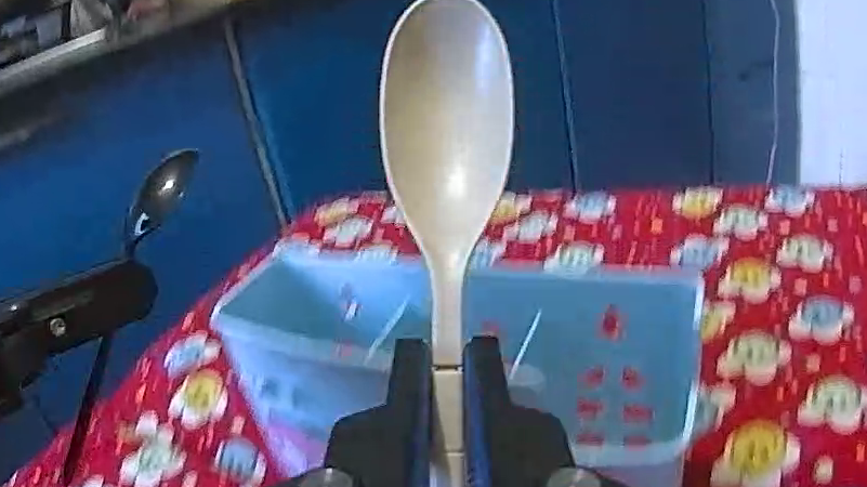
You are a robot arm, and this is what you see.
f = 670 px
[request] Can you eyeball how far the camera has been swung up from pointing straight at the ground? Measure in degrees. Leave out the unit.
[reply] 62
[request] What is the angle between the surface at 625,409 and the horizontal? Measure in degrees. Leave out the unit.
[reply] 83
